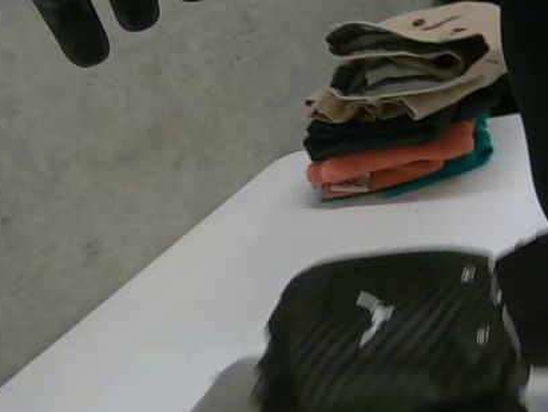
Input: the depth at the surface at (20, 237)? (in mm) Format: JSON
Output: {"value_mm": 677}
Input: Which of the two, the surface at (250, 87) or the surface at (362, 4), is further from the camera? Format: JSON
Output: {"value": "surface at (362, 4)"}
Input: How far does the surface at (378, 105) lie from the point of view of this shot? (in mm) Format: JSON
Output: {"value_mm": 595}
Input: Estimate depth: the surface at (280, 15). (in mm) Format: JSON
Output: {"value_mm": 1080}
Input: How far off is the surface at (238, 220) from whoever took this picture? (in mm) Format: JSON
Output: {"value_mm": 826}
Input: What's the depth of the surface at (342, 134) in this frame? (in mm) Format: JSON
Output: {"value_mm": 640}
Input: Straight-line distance, the surface at (280, 15) to the surface at (362, 4)? (in mm) Format: JSON
Output: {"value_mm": 358}
